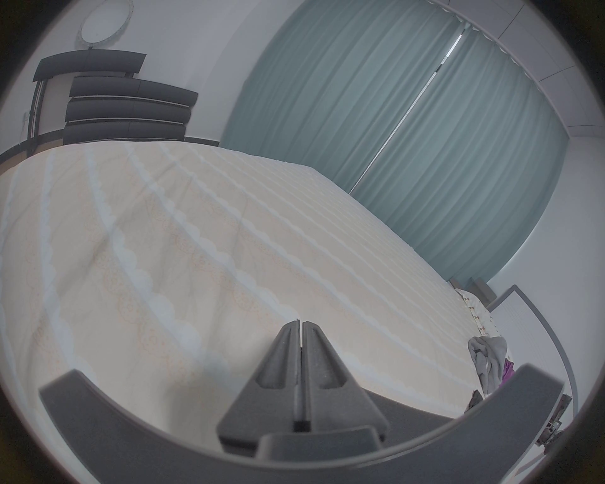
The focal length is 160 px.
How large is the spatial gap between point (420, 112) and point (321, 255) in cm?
154.0

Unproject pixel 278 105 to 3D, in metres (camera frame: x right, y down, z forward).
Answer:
(-0.243, -1.388, 1.356)

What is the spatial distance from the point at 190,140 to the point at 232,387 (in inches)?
85.59

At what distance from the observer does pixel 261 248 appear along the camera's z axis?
0.20 meters

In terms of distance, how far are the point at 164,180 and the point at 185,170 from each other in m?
0.06

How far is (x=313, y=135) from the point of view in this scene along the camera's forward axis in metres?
1.34

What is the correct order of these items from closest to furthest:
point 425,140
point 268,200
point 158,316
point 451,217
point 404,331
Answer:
point 158,316 → point 404,331 → point 268,200 → point 425,140 → point 451,217

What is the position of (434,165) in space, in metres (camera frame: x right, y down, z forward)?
(1.075, -0.622, 1.024)

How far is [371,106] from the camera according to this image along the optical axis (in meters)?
1.05

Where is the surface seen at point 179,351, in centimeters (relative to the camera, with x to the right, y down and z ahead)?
(-8.2, 7.3, 8.1)

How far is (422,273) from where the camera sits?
617 millimetres

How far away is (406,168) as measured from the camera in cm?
113.0

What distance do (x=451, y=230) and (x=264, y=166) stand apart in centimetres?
158.8

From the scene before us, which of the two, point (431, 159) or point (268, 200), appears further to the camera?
point (431, 159)

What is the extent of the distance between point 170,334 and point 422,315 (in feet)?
1.49

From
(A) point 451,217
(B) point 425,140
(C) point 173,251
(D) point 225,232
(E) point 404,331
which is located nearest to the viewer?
(C) point 173,251

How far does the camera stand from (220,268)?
0.492 ft

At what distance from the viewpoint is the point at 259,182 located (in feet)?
1.21

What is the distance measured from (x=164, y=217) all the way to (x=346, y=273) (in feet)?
0.90

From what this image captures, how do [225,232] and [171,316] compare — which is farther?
[225,232]

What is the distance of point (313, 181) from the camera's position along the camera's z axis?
2.369 feet

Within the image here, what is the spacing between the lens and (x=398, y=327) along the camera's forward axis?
0.23m

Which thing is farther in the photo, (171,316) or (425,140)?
(425,140)
